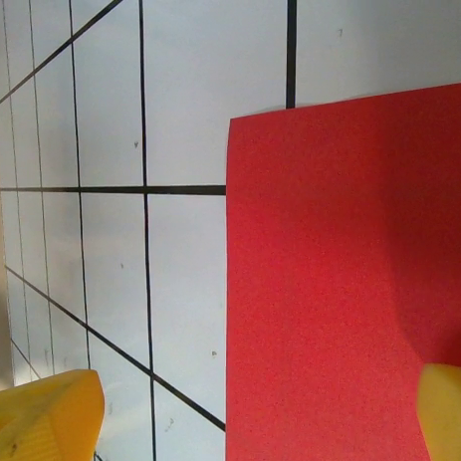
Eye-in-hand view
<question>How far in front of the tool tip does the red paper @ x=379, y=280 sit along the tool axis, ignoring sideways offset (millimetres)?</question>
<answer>22 millimetres</answer>
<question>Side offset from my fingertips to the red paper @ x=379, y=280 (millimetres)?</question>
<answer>Right by 33 millimetres</answer>
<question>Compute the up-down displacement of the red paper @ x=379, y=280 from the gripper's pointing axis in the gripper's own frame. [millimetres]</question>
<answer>Up by 16 millimetres</answer>
